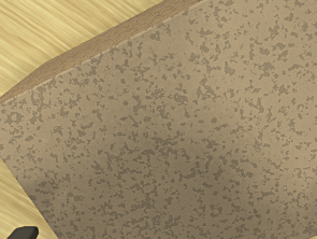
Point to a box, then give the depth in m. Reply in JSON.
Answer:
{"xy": [199, 132], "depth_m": 0.187}

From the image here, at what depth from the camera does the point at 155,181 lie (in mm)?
197

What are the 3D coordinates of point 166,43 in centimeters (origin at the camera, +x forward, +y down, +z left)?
(17.6, -2.8, -0.3)

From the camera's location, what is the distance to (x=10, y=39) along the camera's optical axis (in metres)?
0.275

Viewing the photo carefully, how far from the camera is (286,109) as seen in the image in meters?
0.180

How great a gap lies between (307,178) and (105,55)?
3.70 inches

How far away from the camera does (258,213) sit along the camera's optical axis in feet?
0.649

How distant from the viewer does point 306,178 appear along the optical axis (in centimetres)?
19.0

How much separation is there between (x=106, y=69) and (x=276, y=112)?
6.7cm

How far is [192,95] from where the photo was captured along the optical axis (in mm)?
182

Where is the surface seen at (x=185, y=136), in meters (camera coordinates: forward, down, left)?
(0.188, 0.007, -0.011)

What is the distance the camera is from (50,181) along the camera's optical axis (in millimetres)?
201

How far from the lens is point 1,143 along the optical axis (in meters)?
0.197
